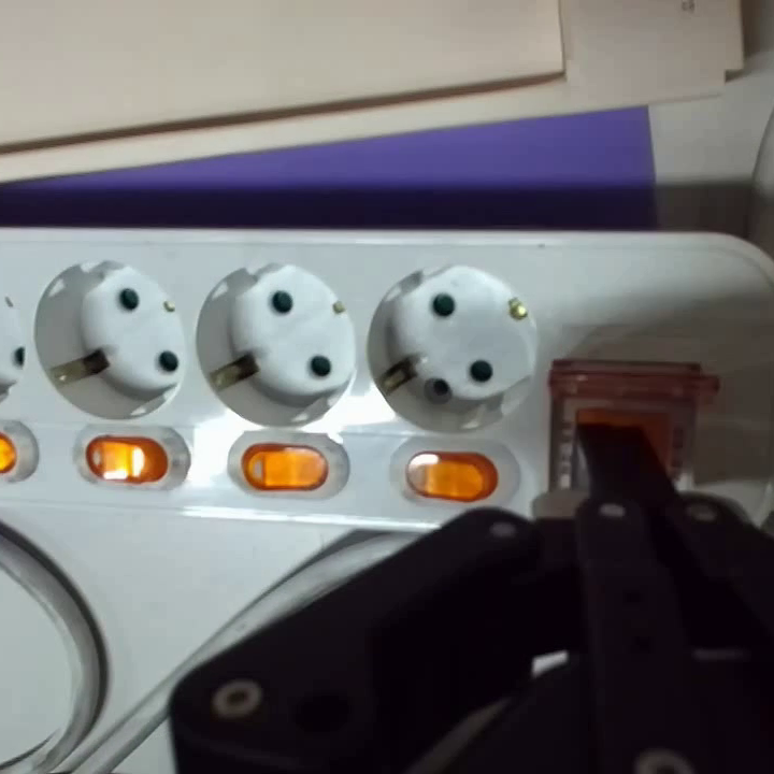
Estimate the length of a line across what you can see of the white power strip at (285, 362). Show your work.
Physical size ≈ 7.0 cm
Edges: (284, 518), (286, 233)
Size in pixels = √((286 − 284)² + (518 − 233)²) = 285 px
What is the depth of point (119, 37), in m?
0.21
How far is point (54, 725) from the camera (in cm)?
26.6
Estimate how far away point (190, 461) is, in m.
0.20
